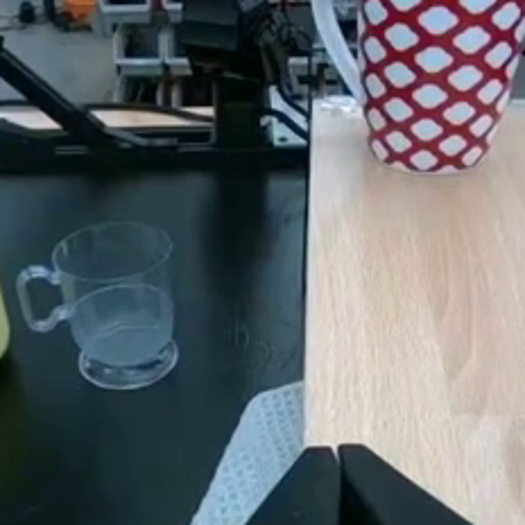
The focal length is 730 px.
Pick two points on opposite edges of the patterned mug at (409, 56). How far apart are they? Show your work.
Real span: about 9.7 cm
Edges: (331, 56), (519, 56)
Span in the image = 519 - 331 = 188 px
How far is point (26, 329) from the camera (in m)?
0.531
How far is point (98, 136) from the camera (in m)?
0.735
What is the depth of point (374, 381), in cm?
25.2
